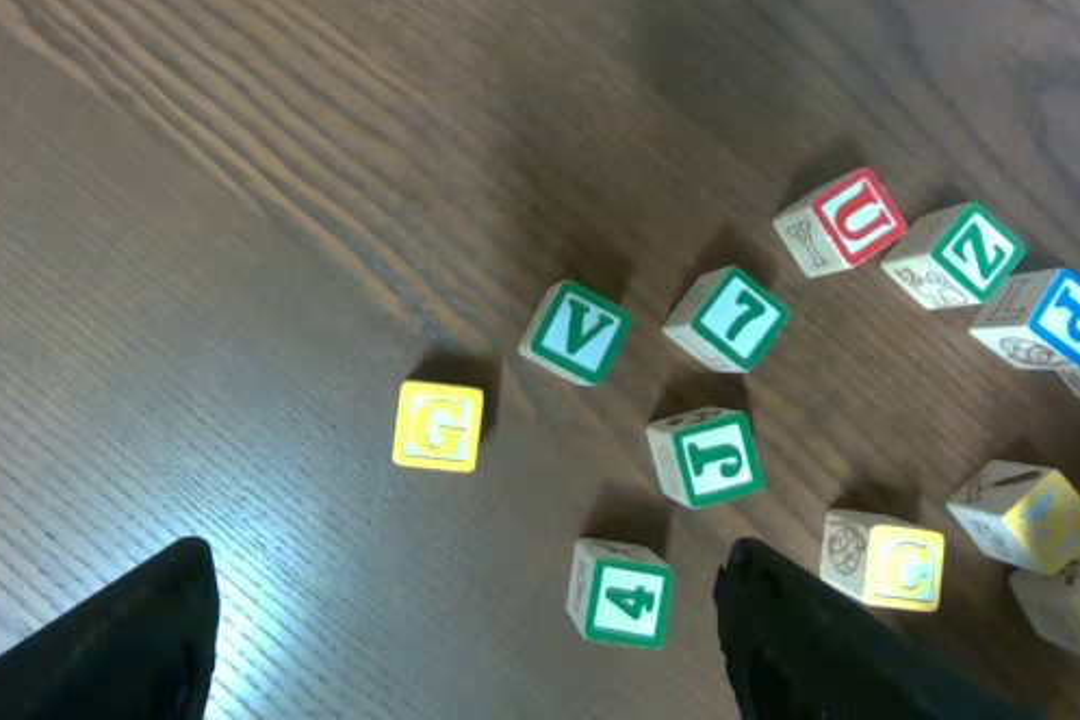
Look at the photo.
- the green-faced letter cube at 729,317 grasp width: 4 centimetres
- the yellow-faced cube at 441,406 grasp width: 3 centimetres
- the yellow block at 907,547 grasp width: 3 centimetres
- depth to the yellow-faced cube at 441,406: 25 centimetres
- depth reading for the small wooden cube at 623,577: 26 centimetres
